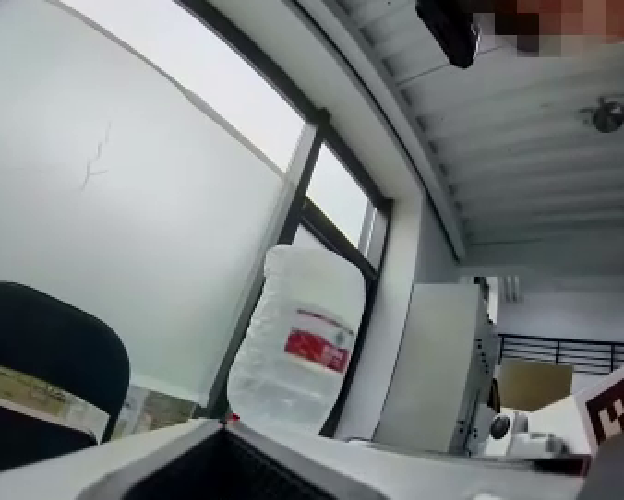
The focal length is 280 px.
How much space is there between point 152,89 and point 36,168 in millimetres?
583

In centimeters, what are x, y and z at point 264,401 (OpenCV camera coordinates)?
(-8.0, 29.9, 50.0)

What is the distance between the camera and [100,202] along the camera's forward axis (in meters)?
0.769

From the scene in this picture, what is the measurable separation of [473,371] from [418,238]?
3.018 ft

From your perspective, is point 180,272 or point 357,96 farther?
point 357,96

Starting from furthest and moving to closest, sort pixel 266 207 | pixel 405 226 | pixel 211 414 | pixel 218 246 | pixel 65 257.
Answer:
1. pixel 405 226
2. pixel 266 207
3. pixel 218 246
4. pixel 211 414
5. pixel 65 257

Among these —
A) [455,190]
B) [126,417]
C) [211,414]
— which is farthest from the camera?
[455,190]

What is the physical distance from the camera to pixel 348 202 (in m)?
2.066

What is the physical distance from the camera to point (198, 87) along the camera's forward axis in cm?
113.8

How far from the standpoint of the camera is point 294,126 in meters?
1.632

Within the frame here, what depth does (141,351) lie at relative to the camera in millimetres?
826

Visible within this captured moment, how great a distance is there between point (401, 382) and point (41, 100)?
83.64 inches

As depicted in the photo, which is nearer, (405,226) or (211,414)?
(211,414)

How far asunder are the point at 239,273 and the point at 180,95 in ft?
2.775

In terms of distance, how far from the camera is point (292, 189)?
142.7 cm

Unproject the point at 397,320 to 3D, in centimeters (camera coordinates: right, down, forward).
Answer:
(54.7, 42.5, 176.7)

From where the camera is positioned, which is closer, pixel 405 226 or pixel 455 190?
pixel 405 226

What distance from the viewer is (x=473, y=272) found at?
2860 millimetres

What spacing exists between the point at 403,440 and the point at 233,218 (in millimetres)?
1432

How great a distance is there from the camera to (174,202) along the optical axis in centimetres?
99.4

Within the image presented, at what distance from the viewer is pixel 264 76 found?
1462 mm

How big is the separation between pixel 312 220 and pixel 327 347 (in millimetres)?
1073

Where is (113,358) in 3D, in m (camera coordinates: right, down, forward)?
(-0.434, 0.246, 0.485)
